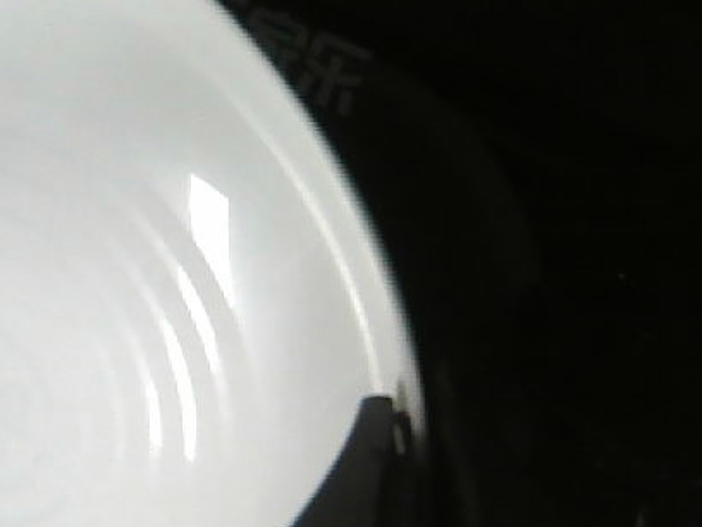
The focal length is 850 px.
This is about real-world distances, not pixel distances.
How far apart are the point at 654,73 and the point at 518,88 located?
0.027m

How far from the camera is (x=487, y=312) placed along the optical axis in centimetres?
16.6

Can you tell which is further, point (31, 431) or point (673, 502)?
point (673, 502)

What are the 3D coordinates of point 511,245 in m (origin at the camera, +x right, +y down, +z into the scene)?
(0.032, -0.004, 0.168)

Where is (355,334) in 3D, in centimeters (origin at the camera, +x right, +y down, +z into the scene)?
(0.1, 1.0, 11.8)

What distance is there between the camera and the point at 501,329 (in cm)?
16.6

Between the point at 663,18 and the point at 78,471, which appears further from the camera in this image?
the point at 663,18

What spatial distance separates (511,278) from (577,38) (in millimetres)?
50

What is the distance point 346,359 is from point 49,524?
0.053 m

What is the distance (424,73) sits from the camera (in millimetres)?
177

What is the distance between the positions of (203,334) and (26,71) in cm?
4.6

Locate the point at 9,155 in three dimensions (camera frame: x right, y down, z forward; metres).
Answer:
(-0.051, -0.016, 0.131)

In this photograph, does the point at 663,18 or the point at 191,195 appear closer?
the point at 191,195

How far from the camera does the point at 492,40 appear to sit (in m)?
0.173

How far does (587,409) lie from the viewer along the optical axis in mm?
169

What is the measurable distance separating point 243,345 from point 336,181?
29 mm

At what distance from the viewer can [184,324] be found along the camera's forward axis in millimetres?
128

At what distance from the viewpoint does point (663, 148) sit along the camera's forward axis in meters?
0.165

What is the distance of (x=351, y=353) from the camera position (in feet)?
0.388

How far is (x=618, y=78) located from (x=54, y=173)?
0.107m

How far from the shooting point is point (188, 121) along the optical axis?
4.90 inches
